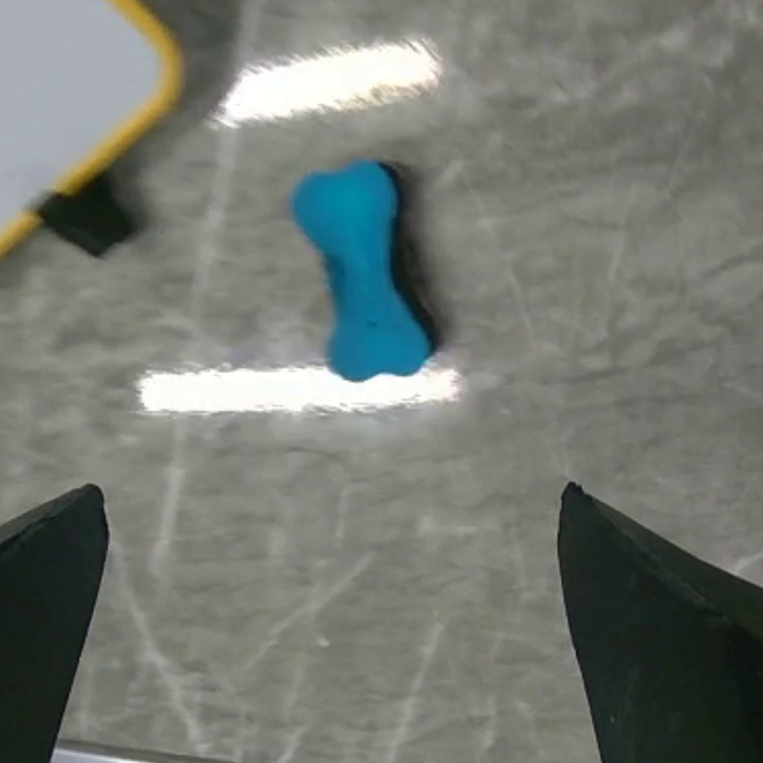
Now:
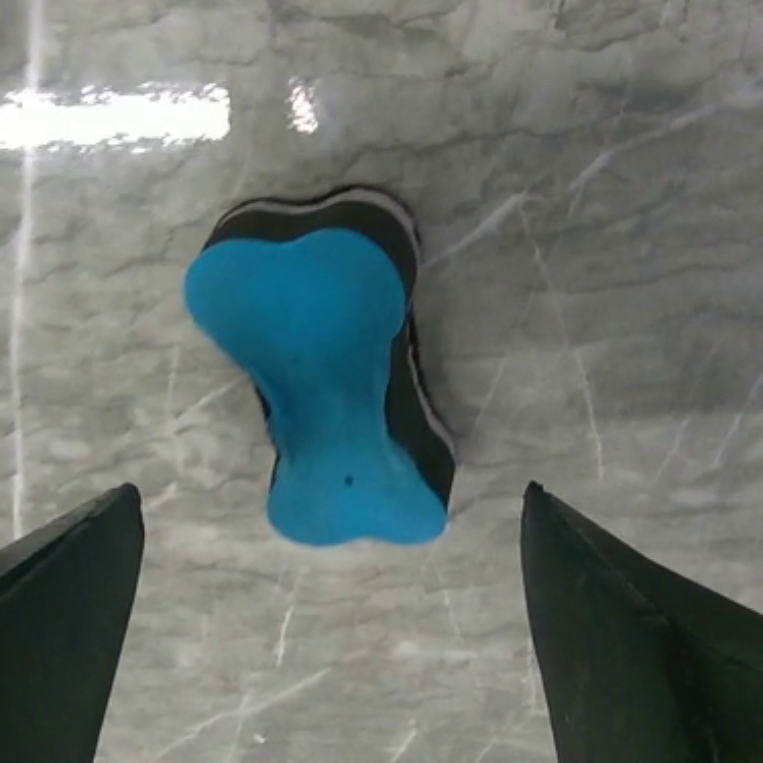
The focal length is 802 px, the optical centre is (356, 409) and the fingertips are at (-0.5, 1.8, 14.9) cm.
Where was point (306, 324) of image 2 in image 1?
[348, 218]
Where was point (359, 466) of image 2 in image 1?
[376, 312]
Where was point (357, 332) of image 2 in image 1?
[373, 219]
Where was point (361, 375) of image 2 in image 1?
[376, 245]
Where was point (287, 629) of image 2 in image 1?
[345, 509]
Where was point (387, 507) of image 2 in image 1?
[394, 343]
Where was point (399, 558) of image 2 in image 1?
[418, 431]
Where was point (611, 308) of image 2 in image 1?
[518, 225]
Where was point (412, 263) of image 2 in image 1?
[406, 188]
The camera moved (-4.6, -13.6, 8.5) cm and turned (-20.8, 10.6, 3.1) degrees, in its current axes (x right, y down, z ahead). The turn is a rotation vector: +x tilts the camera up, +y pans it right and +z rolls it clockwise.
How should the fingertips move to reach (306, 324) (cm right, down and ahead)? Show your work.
Match in image 1: (348, 218)
Lens distortion: small
Without the rotation = (348, 218) rotated by (20.8, -10.6, -3.1) degrees = (159, -140)
Disparity in y = -140 - 324 = -464 px
Pixels from centre = -140 - 409 = -549 px
Depth = (focal length × move down - pixels from centre × move ahead) / disparity = (802 × (-13.6) - (-549) × 8.5) / (-464) = (-10907.2 - (-4666.5)) / (-464) = -6240.7 / (-464) = 13.4 cm
Right of the camera = (x - centre x) × depth / focal length = (306 - 356) × 13.4 / 802 = -0.8 cm
Down from the camera = (y - centre y) × depth / focal length = (324 - 409) × 13.4 / 802 = -1.4 cm
Offset = (right, down, depth) - fingertips = (-0.8, -1.4, 13.4) - (-0.5, 1.8, 14.9) = (-0.3, -3.2, -1.5) cm
Would the fingertips close on that exact spot? no
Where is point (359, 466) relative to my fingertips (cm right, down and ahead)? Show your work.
Match in image 1: (376, 312)
Lens distortion: small
Without the rotation = (376, 312) rotated by (20.8, -10.6, -3.1) degrees = (203, -13)
Disparity in y = -13 - 466 = -479 px
Pixels from centre = -13 - 409 = -422 px
Depth = (focal length × move down - pixels from centre × move ahead) / disparity = (802 × (-13.6) - (-422) × 8.5) / (-479) = (-10907.2 - (-3587)) / (-479) = -7320.2 / (-479) = 15.3 cm
Right of the camera = (x - centre x) × depth / focal length = (359 - 356) × 15.3 / 802 = 0.1 cm
Down from the camera = (y - centre y) × depth / focal length = (466 - 409) × 15.3 / 802 = 1.1 cm
Offset = (right, down, depth) - fingertips = (0.1, 1.1, 15.3) - (-0.5, 1.8, 14.9) = (0.6, -0.7, 0.4) cm
Would the fingertips close on that exact spot? maybe
